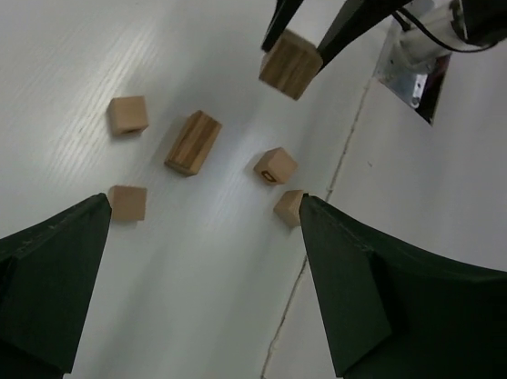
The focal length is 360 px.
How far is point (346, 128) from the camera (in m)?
0.470
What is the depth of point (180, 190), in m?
0.366
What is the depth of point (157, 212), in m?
0.354
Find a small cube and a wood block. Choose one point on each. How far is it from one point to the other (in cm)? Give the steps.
Small cube: pixel (127, 201), depth ≈ 31.6 cm
Wood block: pixel (293, 61), depth ≈ 21.9 cm
Offset across the image ≈ 15.9 cm
Depth offset = 31.6 - 21.9 = 9.7 cm
Total distance = sqrt(offset across the image^2 + depth offset^2) = sqrt(15.9^2 + 9.7^2) = 18.6 cm
